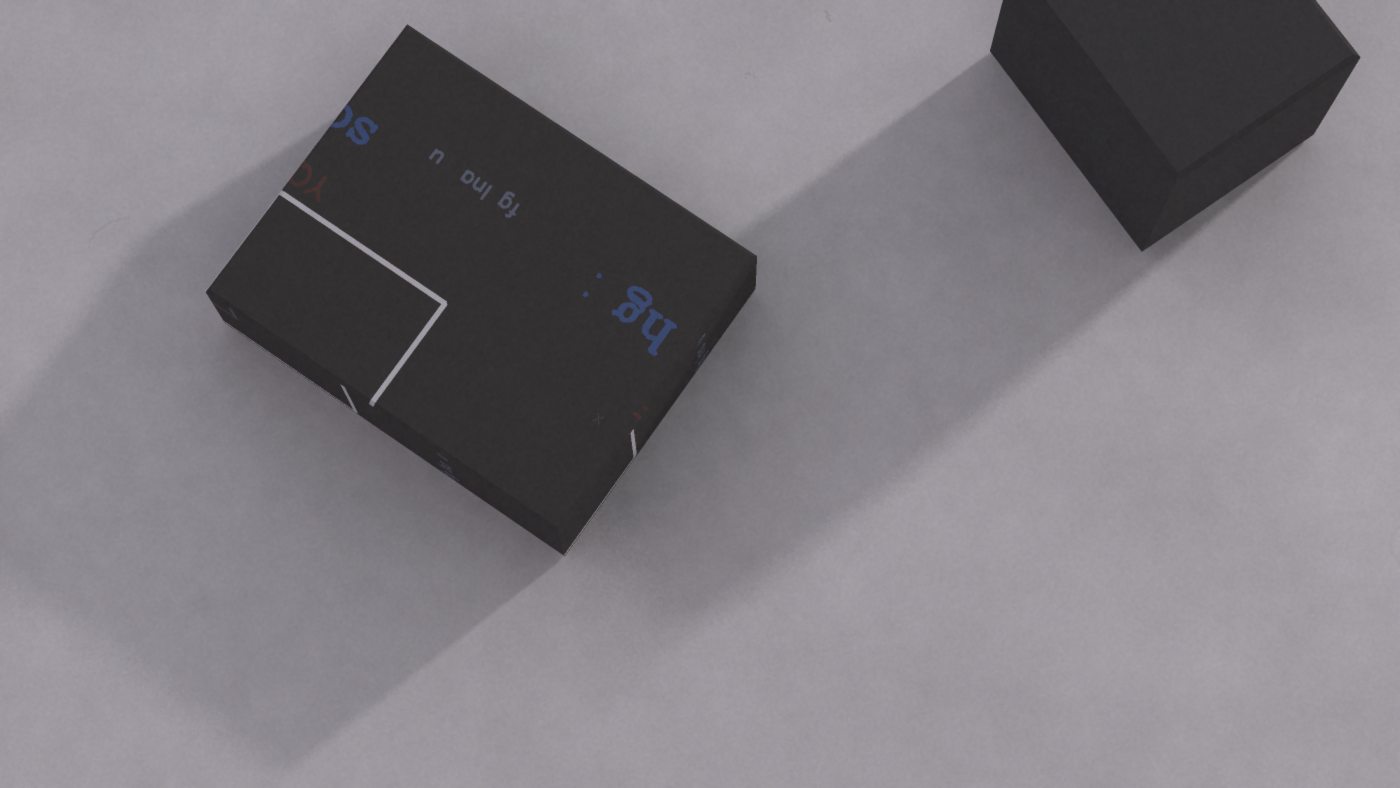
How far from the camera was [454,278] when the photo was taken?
2.005ft

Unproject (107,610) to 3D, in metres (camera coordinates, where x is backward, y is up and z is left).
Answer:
(-0.623, -0.045, 0.123)

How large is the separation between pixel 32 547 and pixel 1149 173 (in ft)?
0.795

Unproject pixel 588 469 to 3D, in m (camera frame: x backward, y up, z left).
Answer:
(-0.602, -0.015, 0.022)

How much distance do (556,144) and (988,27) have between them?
0.334 ft

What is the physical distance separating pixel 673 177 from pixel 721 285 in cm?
4.3

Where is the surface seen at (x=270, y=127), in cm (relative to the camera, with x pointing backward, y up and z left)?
(-64.7, 5.7, 9.2)

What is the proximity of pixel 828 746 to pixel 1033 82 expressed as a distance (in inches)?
5.74

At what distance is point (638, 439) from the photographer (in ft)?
2.028

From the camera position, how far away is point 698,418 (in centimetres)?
63.2

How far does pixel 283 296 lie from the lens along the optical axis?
61.1 centimetres

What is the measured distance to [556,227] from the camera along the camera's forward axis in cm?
61.4

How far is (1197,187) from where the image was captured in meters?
0.611

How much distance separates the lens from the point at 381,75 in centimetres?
62.1

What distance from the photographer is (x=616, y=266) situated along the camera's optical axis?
612 millimetres

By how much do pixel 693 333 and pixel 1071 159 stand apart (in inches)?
3.79

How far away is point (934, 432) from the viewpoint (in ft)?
2.069

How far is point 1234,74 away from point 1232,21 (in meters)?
0.011
